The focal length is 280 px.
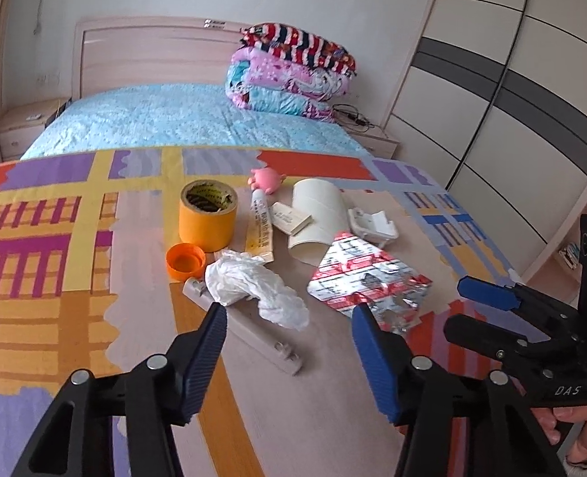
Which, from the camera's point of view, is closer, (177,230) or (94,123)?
(177,230)

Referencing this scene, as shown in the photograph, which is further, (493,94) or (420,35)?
(420,35)

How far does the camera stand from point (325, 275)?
0.712 feet

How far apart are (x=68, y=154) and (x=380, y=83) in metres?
2.243

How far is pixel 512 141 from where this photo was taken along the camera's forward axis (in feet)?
4.032

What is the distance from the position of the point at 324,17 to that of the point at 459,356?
201.2 centimetres

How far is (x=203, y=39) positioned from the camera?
4.240 ft

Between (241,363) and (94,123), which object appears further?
(94,123)

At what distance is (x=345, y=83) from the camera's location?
1.399 meters

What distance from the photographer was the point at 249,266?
170 millimetres

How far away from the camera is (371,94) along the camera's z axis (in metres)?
1.955

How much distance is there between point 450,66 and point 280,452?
89.63 inches

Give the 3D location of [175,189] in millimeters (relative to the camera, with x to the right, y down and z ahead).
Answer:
(-120, -50, 261)

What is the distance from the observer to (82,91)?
116.4 centimetres

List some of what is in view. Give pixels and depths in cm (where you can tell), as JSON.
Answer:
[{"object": "wardrobe", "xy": [507, 81]}, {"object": "pink toy", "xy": [266, 180], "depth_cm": 28.7}, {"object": "crumpled white tissue", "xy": [257, 284], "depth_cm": 15.1}, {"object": "white plastic box", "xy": [372, 225]}, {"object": "orange cap", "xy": [185, 261], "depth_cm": 20.0}, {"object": "glue tube", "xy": [261, 225], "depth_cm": 24.7}]

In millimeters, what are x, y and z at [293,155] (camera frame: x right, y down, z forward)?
(1, -119, 382)

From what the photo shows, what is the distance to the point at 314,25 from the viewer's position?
56.81 inches

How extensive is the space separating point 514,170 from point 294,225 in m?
1.740
